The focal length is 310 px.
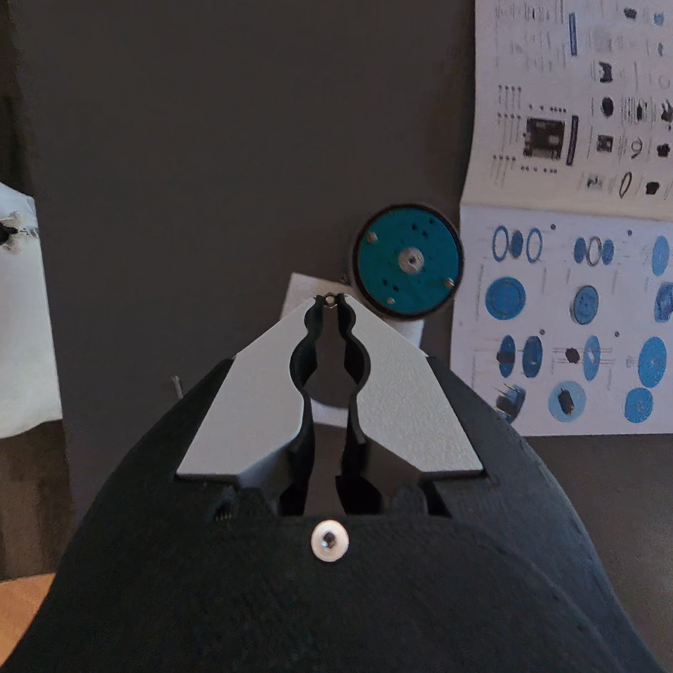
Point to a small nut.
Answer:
(330, 298)

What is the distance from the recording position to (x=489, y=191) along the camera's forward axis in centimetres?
26.5

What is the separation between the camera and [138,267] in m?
0.238

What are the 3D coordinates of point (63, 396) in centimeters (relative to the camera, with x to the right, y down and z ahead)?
(-20.9, 4.5, 24.0)

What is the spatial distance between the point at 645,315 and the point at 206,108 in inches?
17.24

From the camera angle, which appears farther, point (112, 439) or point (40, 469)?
point (40, 469)

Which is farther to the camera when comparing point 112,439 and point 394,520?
point 112,439

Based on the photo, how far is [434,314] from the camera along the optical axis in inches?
9.81

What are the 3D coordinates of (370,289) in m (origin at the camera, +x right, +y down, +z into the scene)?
(0.027, -0.037, 0.239)

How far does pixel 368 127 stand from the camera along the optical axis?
25.0cm

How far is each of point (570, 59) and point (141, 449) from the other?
405 mm

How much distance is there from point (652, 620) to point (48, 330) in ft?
2.128

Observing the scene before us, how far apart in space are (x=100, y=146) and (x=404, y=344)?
10.83 inches

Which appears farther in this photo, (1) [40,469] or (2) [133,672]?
(1) [40,469]

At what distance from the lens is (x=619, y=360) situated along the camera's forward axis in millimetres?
305

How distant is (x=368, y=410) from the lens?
7.9 centimetres

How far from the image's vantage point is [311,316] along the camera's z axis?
0.398ft

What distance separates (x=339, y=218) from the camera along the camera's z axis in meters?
0.255
